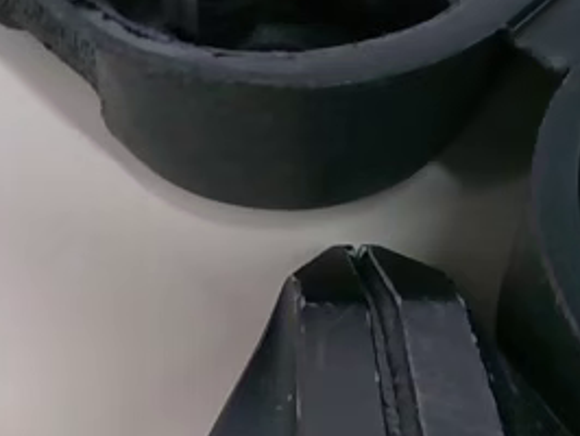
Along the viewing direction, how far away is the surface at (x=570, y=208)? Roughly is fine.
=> 71 millimeters
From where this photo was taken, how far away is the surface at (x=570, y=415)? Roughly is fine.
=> 70 millimeters
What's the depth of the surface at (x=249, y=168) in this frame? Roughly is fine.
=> 92 millimeters
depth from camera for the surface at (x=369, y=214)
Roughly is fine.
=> 108 millimeters
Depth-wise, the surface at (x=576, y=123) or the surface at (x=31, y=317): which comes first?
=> the surface at (x=576, y=123)
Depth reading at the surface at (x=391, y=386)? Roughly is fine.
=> 66 millimeters
